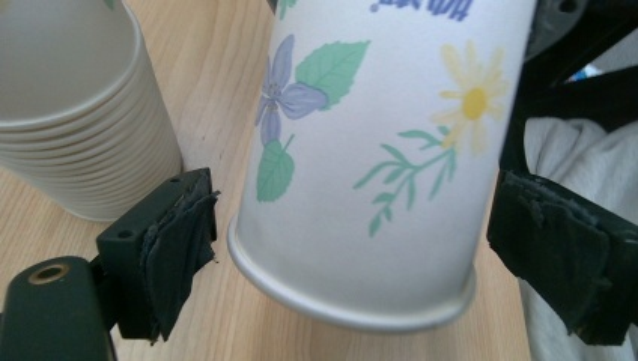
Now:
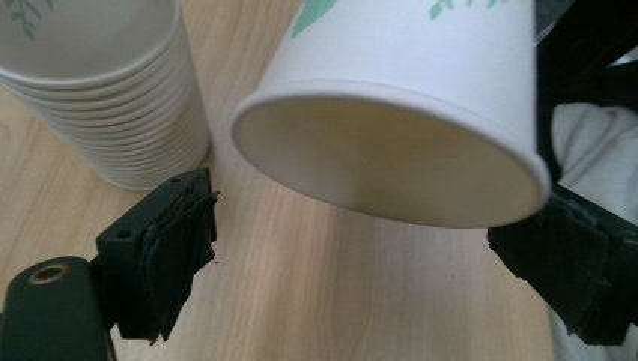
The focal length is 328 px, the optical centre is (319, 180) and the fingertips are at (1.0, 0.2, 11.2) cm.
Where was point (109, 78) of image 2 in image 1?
[67, 115]
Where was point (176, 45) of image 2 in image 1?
[140, 75]
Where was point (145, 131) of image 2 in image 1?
[111, 164]
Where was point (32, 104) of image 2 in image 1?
out of view
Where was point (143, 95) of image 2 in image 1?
[108, 128]
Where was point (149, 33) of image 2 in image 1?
[109, 67]
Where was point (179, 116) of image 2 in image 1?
[148, 144]
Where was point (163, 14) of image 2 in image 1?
[124, 47]
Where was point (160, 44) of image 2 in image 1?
[122, 76]
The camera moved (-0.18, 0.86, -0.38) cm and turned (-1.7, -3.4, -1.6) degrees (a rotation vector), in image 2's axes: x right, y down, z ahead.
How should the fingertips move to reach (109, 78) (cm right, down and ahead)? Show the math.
In image 1: (67, 115)
Lens distortion: small
Corrected for the turn = (67, 115) rotated by (1.7, 3.4, 1.6) degrees = (97, 101)
Parallax in y = 101 - 78 = 23 px
Pixels from centre = 101 - 180 = -79 px
Depth = (focal length × move down - pixels from centre × move ahead) / parallax = (328 × 0.86 - (-79) × (-0.38)) / 23 = (282.08 - 30.02) / 23 = 252.06 / 23 = 11.0 cm
Right of the camera = (x - centre x) × depth / focal length = (109 - 319) × 11.0 / 328 = -7.0 cm
Down from the camera = (y - centre y) × depth / focal length = (78 - 180) × 11.0 / 328 = -3.4 cm
From the fingertips = (right, down, depth) - fingertips = (-7.0, -3.4, 11.0) - (1.0, 0.2, 11.2) = (-8.0, -3.6, -0.2) cm
Would closing now pinch that exact spot? no
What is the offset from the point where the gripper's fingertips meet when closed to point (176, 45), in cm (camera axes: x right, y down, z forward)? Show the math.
In image 1: (140, 75)
Lens distortion: small
Corrected for the turn = (140, 75) rotated by (1.7, 3.4, 1.6) degrees = (166, 63)
Parallax in y = 63 - 45 = 18 px
Pixels from centre = 63 - 180 = -117 px
Depth = (focal length × move down - pixels from centre × move ahead) / parallax = (328 × 0.86 - (-117) × (-0.38)) / 18 = (282.08 - 44.46) / 18 = 237.62 / 18 = 13.2 cm
Right of the camera = (x - centre x) × depth / focal length = (176 - 319) × 13.2 / 328 = -5.8 cm
Down from the camera = (y - centre y) × depth / focal length = (45 - 180) × 13.2 / 328 = -5.4 cm
From the fingertips = (right, down, depth) - fingertips = (-5.8, -5.4, 13.2) - (1.0, 0.2, 11.2) = (-6.8, -5.6, 2.0) cm
Would closing now pinch that exact spot? no
